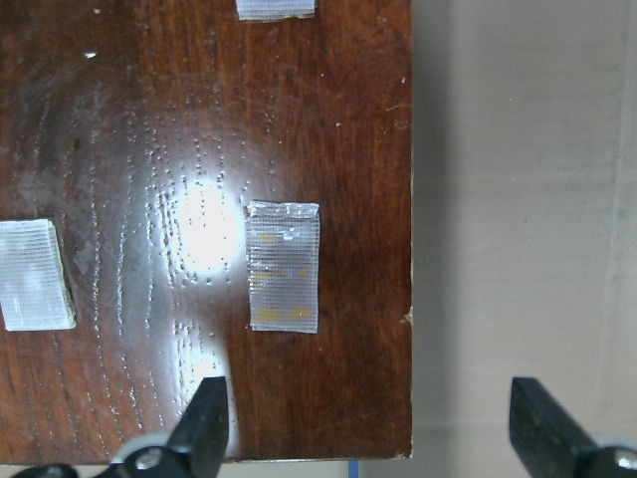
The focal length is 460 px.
- Looking at this photo, what's the depth of the point at <157, 116> in millimeters? Format: JSON
- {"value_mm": 180}
- From the camera's point of view, is the point at <182, 420> or the point at <258, 134> farther away? Format: JSON
- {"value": "point at <258, 134>"}
- Judging from the image, how far is the point at <28, 89> from the point at <157, 116> in millimeters? Format: JSON
- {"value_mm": 51}
- Which one is deeper in the image, the point at <612, 366> or the point at <28, 89>? Format: JSON
- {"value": "point at <612, 366>"}
- Under 300 millimeters from the camera, the point at <146, 244>? Format: JSON
- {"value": true}
- Tell me how far into the scene the point at <537, 125> sits, measured from the camera. In millimeters, please. Format: JSON
- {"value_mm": 352}
